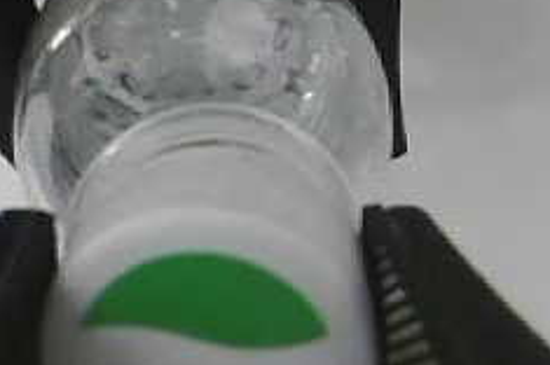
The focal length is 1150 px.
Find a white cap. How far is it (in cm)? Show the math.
Position in the image: (209, 324)
Edge pixels: (47, 307), (368, 307)
Span in pixels = 368 - 47 = 321 px
Physical span ≈ 2.9 cm
Depth = focal length × physical span / span in pixels = 1150 × 2.9 / 321 = 10.4 cm
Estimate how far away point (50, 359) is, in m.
0.105
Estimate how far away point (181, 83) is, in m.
0.160
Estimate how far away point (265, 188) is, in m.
0.104
